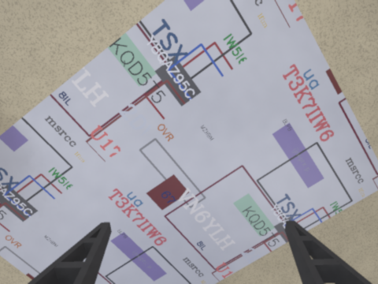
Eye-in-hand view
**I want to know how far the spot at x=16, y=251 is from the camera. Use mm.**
240 mm

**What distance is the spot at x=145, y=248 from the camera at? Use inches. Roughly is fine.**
9 in

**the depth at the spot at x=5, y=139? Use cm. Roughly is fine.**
20 cm

